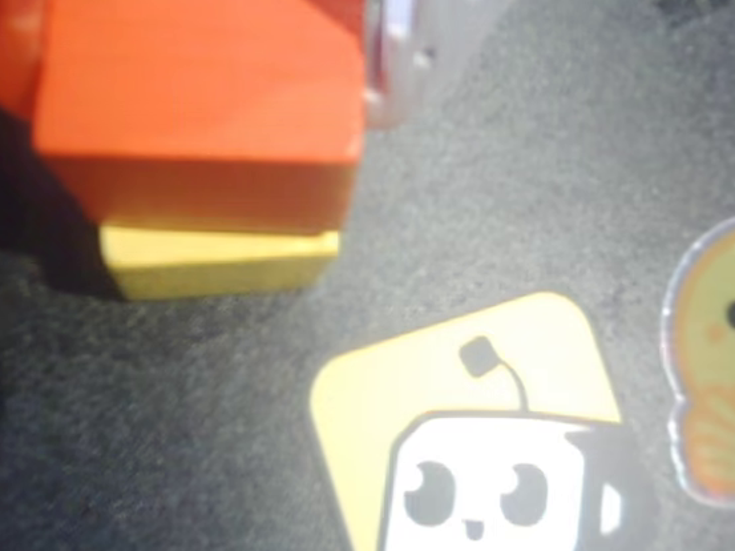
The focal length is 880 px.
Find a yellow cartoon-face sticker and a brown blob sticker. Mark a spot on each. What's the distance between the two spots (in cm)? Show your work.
Yellow cartoon-face sticker: pixel (483, 441), depth ≈ 11.1 cm
Brown blob sticker: pixel (722, 361), depth ≈ 11.6 cm
Offset across the image ≈ 3.5 cm
Depth offset = 11.6 − 11.1 = 0.5 cm
Total distance = √(offset across the image² + depth offset²) = √(3.5² + 0.5²) = 3.5 cm
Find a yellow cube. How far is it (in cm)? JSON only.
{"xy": [218, 260], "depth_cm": 9.5}
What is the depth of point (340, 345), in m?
0.111
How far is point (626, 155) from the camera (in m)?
0.122
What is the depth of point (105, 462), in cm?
10.3
